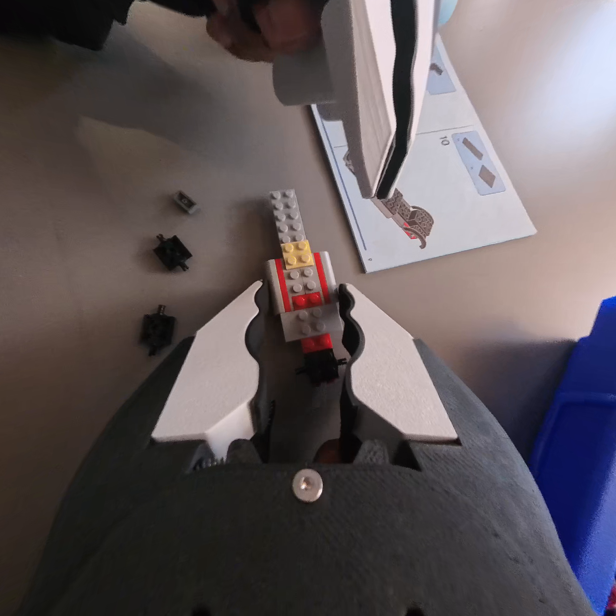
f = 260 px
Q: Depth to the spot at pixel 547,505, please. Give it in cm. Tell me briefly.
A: Depth: 10.3 centimeters.
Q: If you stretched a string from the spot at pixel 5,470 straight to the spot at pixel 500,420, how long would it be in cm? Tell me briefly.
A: 25.9 centimeters or so.
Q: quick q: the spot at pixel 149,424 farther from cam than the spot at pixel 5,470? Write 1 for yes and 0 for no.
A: 0
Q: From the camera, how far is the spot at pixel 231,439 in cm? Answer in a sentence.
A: The camera is 6.7 centimeters from the spot at pixel 231,439.
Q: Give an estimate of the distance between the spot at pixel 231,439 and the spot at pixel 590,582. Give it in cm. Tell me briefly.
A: Close to 12.7 centimeters.
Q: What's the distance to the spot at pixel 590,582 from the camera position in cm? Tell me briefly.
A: Roughly 8.5 centimeters.
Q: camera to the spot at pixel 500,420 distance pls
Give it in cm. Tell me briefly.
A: About 14.8 centimeters.
